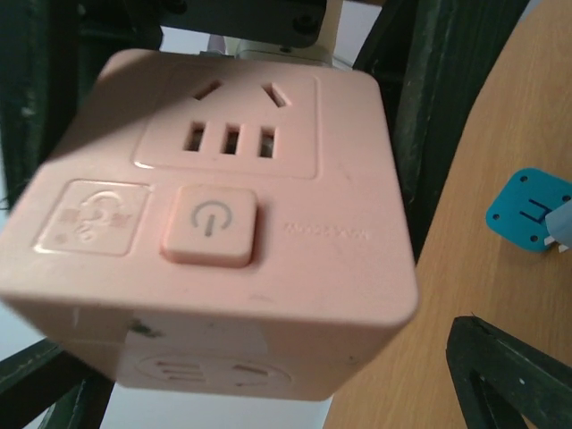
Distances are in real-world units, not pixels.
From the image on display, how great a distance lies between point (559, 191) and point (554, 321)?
10.4 centimetres

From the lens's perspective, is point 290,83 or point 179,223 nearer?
point 179,223

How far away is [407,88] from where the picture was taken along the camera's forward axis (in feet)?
0.20

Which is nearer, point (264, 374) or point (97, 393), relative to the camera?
point (264, 374)

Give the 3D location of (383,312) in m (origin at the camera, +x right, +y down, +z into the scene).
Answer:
(0.013, 0.013, 0.044)

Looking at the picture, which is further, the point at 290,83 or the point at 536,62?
the point at 536,62

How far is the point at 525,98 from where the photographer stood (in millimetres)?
442

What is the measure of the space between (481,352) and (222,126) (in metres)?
0.08

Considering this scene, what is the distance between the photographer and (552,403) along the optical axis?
60mm

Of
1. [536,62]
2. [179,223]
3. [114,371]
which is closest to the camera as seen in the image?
[179,223]

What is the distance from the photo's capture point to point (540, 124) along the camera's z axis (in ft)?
1.27

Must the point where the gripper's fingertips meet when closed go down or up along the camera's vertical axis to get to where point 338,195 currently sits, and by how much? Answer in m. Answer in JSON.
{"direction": "up", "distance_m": 0.036}

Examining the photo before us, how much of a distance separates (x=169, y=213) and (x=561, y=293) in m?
0.32

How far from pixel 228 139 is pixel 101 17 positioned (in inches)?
2.36

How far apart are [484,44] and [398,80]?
3.7cm

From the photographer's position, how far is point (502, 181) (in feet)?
1.33

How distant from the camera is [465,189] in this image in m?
0.48

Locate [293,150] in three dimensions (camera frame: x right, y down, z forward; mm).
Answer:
(2, -10, 60)

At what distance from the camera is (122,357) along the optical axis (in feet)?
0.20

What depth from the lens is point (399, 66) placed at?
0.09 metres

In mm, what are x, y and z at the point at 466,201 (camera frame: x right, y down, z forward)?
(243, -14, 462)

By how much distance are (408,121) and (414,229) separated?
0.02 metres

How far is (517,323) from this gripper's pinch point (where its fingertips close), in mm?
278

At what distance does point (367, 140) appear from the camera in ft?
0.20

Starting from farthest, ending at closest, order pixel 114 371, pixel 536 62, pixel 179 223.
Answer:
1. pixel 536 62
2. pixel 114 371
3. pixel 179 223

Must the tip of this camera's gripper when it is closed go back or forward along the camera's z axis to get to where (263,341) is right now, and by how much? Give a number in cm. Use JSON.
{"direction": "back", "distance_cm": 4.5}

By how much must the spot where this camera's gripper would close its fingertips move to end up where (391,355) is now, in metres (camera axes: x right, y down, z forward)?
(0.140, 0.153, 0.359)
